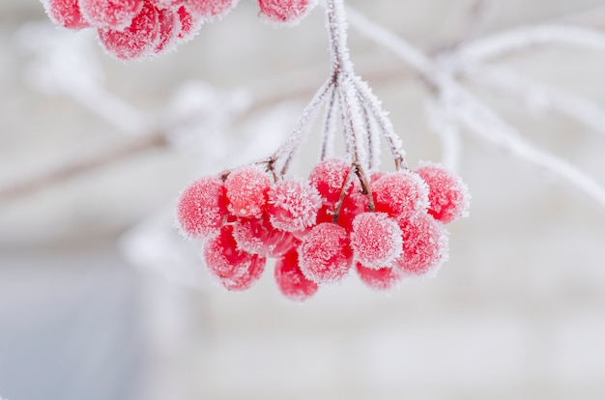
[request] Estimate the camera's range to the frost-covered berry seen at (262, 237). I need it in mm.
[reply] 191 millimeters.
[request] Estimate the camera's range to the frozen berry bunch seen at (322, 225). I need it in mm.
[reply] 188 millimeters.
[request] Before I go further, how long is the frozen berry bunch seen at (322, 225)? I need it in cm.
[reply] 5 centimeters.
